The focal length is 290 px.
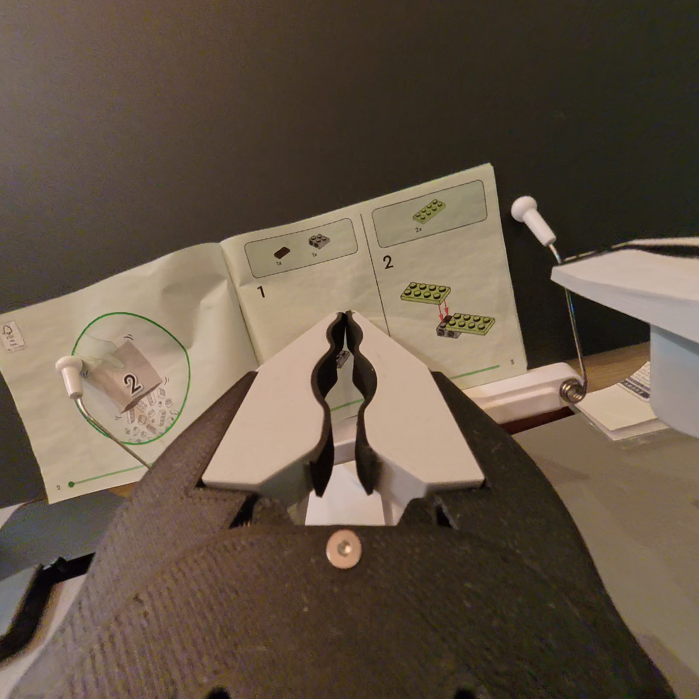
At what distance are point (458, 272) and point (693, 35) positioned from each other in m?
0.141

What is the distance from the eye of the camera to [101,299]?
0.144 metres

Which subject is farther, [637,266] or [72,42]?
[72,42]

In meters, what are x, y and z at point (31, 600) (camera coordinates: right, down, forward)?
(-0.266, 0.210, 0.246)

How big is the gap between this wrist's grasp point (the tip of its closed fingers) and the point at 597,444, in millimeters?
263

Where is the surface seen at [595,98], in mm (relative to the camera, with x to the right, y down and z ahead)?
(112, -115, 134)

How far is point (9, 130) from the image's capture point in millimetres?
134

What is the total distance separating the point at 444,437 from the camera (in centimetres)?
7.5

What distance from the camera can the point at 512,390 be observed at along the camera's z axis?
0.143 metres

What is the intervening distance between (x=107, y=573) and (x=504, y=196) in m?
0.186

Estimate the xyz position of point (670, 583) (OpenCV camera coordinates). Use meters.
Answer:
(0.196, 0.143, 0.179)

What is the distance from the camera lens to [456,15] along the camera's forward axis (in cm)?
12.9

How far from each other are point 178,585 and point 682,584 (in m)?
0.283

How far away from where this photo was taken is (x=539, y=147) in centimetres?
13.8

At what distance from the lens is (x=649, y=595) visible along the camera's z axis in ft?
0.579

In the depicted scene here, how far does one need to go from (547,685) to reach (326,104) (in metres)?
0.186

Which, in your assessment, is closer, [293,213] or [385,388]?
[385,388]

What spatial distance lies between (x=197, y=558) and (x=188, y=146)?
163 mm

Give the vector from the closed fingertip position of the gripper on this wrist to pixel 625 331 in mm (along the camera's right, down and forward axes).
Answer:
(144, 5, 0)

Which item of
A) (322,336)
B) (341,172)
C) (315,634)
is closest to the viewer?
(315,634)

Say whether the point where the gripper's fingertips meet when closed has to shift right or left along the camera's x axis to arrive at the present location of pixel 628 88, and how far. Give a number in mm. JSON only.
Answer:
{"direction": "right", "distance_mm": 127}

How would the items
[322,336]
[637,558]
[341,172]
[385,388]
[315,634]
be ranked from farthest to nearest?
[637,558]
[341,172]
[322,336]
[385,388]
[315,634]

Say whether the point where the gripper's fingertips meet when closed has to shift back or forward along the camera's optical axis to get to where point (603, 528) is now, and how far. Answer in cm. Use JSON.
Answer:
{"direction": "forward", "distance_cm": 5.6}

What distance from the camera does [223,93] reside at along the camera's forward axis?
5.24 inches

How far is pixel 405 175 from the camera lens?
0.457 ft

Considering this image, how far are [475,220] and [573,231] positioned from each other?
0.049m
